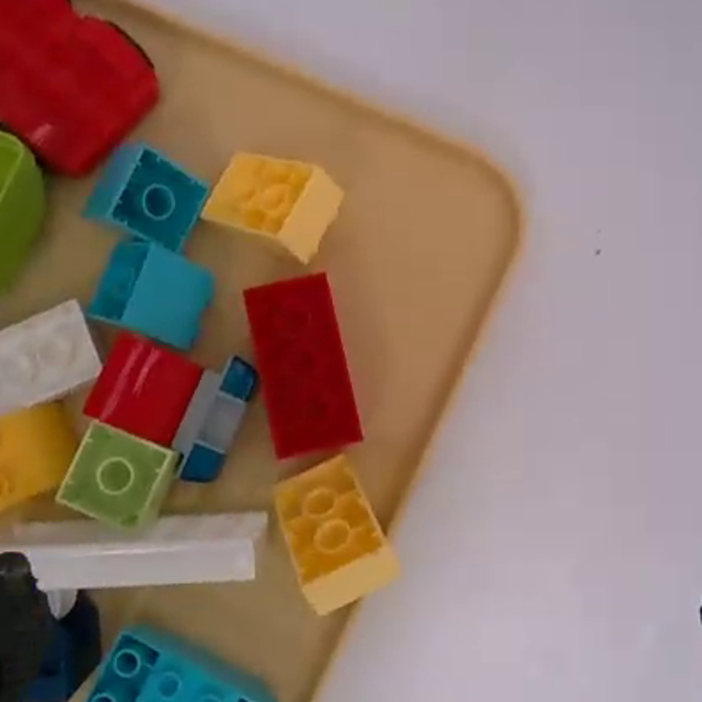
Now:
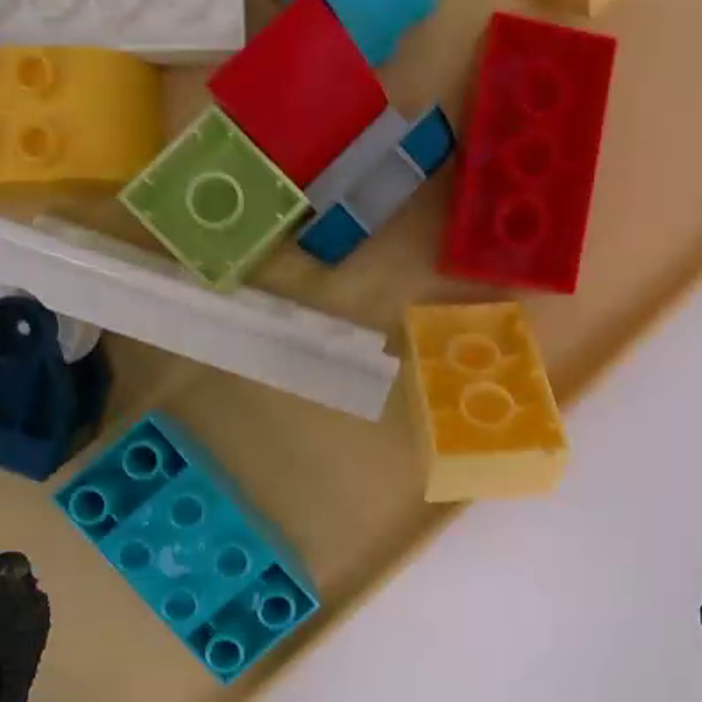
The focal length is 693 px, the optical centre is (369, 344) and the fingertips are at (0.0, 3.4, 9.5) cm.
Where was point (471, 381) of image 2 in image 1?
[320, 523]
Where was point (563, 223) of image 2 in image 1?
[340, 395]
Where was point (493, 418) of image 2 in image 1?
[338, 544]
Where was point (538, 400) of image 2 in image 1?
[365, 519]
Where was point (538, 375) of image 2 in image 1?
[362, 501]
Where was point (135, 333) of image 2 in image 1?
[90, 586]
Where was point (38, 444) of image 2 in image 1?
[54, 678]
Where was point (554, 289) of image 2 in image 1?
[350, 440]
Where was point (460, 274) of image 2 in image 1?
[290, 456]
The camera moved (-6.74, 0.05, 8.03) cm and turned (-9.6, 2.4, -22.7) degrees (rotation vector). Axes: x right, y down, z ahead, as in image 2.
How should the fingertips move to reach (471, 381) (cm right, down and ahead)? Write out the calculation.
Match in image 1: (320, 523)
Lens distortion: small
Without the rotation = (320, 523) rotated by (9.6, -2.4, 22.7) degrees = (251, 369)
Disparity in x = 251 - 471 = -220 px
Pixels from centre = 251 - 369 = -118 px
Depth = (focal length * move right - pixels from centre * move ahead) / disparity = (693 * (-6.74) - (-118) * 8.03) / (-220) = (-4670.82 - (-947.54)) / (-220) = -3723.28 / (-220) = 16.9 cm
Right of the camera = (x - centre x) * depth / focal length = (471 - 369) * 16.9 / 693 = 2.5 cm
Down from the camera = (y - centre y) * depth / focal length = (381 - 344) * 16.9 / 693 = 0.9 cm
From the fingertips = (right, down, depth) - fingertips = (2.5, 0.9, 16.9) - (0.0, 3.4, 9.5) = (2.5, -2.5, 7.4) cm
Is that point where the fingertips would close? no
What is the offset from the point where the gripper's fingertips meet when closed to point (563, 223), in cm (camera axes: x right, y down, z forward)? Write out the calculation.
Match in image 1: (340, 395)
Lens distortion: small
Without the rotation = (340, 395) rotated by (9.6, -2.4, 22.7) degrees = (317, 261)
Disparity in x = 317 - 563 = -246 px
Pixels from centre = 317 - 369 = -52 px
Depth = (focal length * move right - pixels from centre * move ahead) / disparity = (693 * (-6.74) - (-52) * 8.03) / (-246) = (-4670.82 - (-417.56)) / (-246) = -4253.26 / (-246) = 17.3 cm
Right of the camera = (x - centre x) * depth / focal length = (563 - 369) * 17.3 / 693 = 4.8 cm
Down from the camera = (y - centre y) * depth / focal length = (223 - 344) * 17.3 / 693 = -3.0 cm
From the fingertips = (right, down, depth) - fingertips = (4.8, -3.0, 17.3) - (0.0, 3.4, 9.5) = (4.8, -6.4, 7.8) cm
Is that point where the fingertips would close? no
